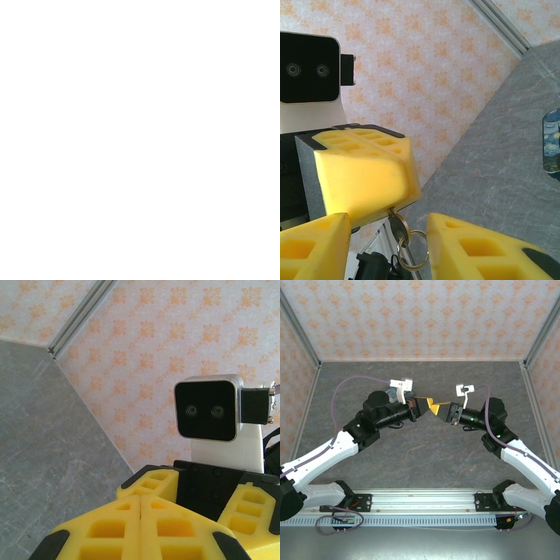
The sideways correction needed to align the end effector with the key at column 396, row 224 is 4mm right.
